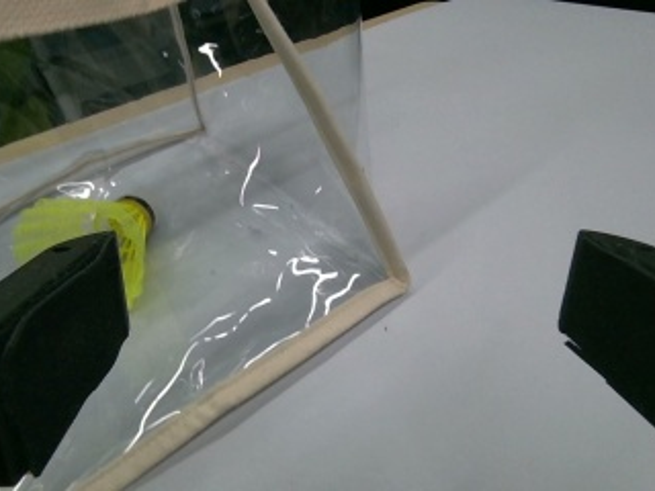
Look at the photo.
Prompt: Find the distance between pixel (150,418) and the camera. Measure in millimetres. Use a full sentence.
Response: Pixel (150,418) has a depth from the camera of 177 millimetres.

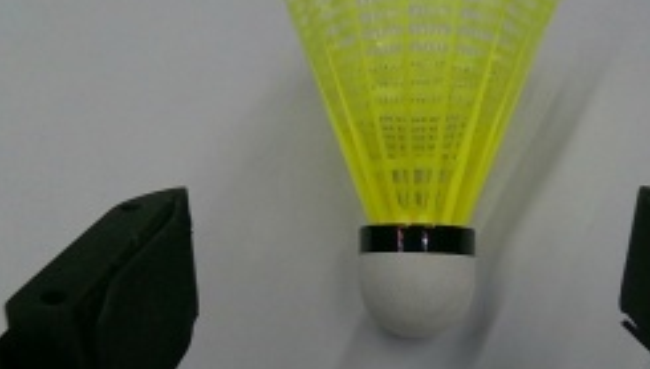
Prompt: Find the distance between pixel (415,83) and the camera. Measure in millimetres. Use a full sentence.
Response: Pixel (415,83) has a depth from the camera of 120 millimetres.

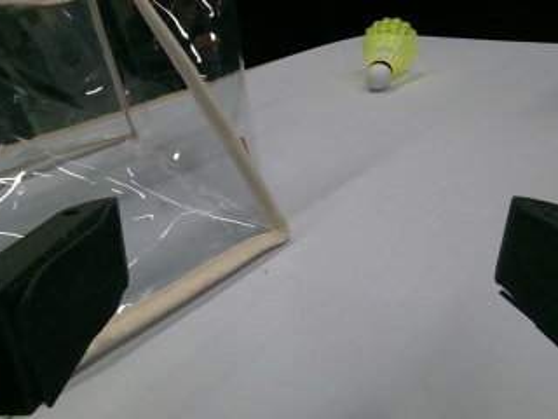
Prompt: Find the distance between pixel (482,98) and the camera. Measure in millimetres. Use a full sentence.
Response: Pixel (482,98) has a depth from the camera of 360 millimetres.

